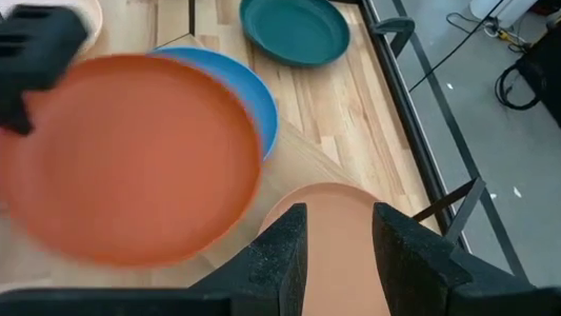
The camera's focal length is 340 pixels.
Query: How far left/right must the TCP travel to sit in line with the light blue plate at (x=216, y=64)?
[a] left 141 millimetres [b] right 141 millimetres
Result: [a]
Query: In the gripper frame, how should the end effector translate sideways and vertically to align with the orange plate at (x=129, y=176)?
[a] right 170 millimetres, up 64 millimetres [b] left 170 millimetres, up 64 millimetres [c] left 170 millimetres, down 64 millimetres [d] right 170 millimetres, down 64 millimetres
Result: [c]
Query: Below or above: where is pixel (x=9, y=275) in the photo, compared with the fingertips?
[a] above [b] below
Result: [b]
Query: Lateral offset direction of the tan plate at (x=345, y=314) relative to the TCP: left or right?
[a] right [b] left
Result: [a]
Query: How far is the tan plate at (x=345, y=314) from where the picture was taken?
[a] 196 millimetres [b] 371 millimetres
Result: [b]
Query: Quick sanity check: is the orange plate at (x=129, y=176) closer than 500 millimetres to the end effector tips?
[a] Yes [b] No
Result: [a]
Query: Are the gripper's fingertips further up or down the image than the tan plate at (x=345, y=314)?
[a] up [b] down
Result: [a]
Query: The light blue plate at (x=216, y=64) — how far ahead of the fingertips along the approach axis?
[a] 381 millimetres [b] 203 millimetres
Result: [a]
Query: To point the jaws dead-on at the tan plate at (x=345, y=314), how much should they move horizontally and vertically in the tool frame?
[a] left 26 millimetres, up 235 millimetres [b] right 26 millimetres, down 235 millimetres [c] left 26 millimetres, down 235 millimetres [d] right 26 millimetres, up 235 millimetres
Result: [b]
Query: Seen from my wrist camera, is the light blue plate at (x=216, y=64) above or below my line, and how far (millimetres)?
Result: up 11 millimetres
